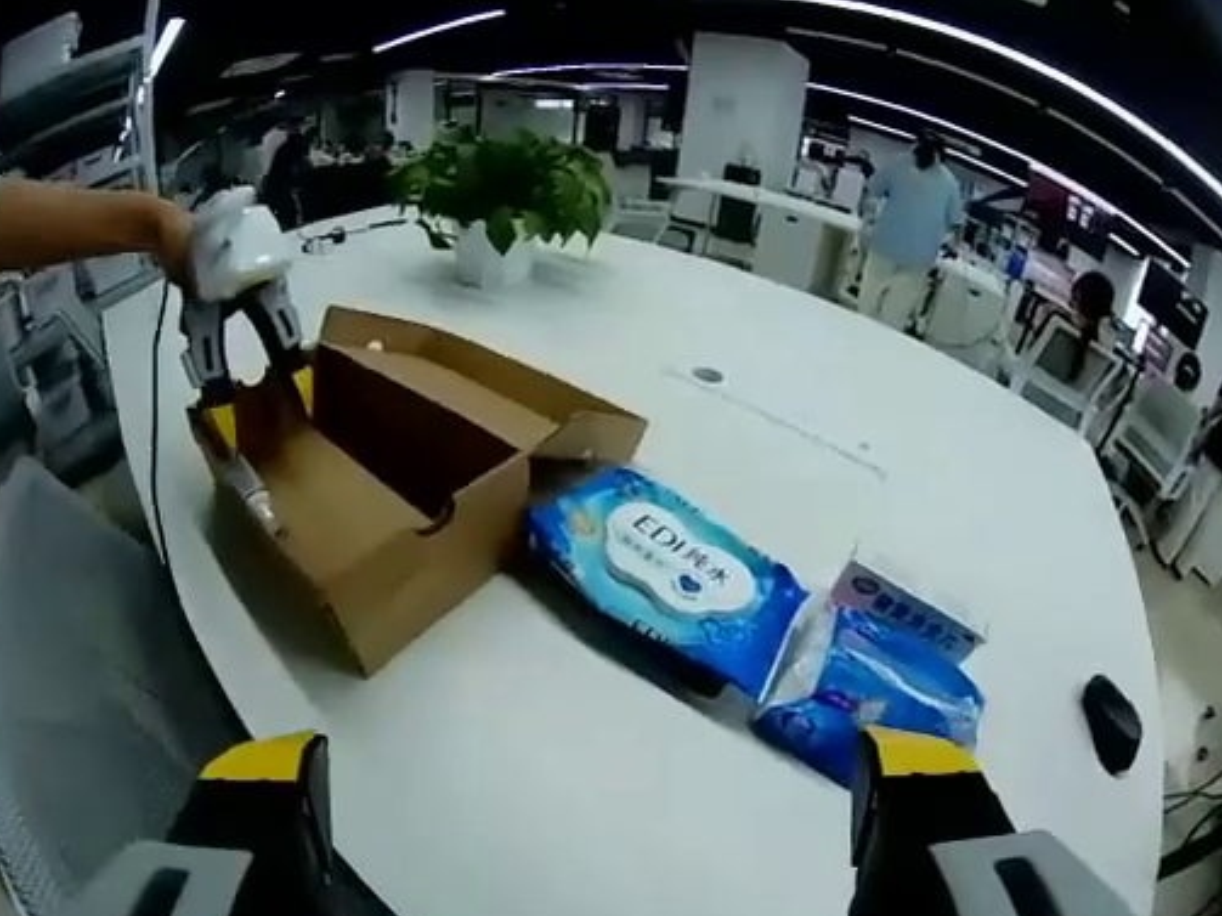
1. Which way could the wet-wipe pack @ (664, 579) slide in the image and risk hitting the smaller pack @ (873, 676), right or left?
right
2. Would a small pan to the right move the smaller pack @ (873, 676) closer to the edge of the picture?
no
